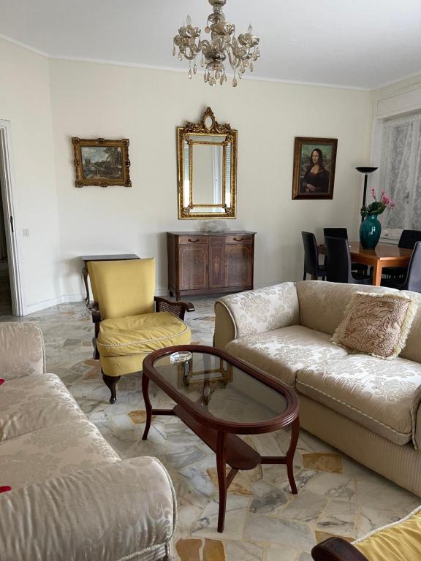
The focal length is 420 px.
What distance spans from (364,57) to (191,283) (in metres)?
3.42

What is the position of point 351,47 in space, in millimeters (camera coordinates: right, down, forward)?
(1567, -2579, 4629)

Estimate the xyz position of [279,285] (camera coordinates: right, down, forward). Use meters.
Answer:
(0.54, 0.04, 3.29)

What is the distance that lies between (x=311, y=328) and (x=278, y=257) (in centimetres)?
330

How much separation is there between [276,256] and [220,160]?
1.66 m

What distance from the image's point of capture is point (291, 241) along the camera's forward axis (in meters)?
6.36

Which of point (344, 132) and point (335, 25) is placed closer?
point (335, 25)

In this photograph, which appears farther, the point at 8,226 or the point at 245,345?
the point at 8,226

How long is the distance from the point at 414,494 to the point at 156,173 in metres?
4.62

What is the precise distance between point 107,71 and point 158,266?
8.26 ft

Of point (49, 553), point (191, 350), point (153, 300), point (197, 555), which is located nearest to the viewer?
point (49, 553)

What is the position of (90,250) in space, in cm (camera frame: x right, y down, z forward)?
(-156, -38, 541)

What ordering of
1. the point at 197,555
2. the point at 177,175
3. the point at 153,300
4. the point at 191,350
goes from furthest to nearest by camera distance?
the point at 177,175, the point at 153,300, the point at 191,350, the point at 197,555

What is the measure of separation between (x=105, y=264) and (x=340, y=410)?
2127 millimetres

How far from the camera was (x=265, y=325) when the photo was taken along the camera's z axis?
120 inches

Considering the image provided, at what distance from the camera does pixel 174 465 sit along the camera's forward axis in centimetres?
221

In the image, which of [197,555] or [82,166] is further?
[82,166]

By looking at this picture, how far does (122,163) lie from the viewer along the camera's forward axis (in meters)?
5.33

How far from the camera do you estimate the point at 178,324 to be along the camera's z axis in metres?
3.14

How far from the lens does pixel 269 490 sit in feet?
6.66

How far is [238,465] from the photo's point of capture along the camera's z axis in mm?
1888

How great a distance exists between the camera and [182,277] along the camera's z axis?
5395 mm

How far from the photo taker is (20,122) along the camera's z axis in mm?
4602
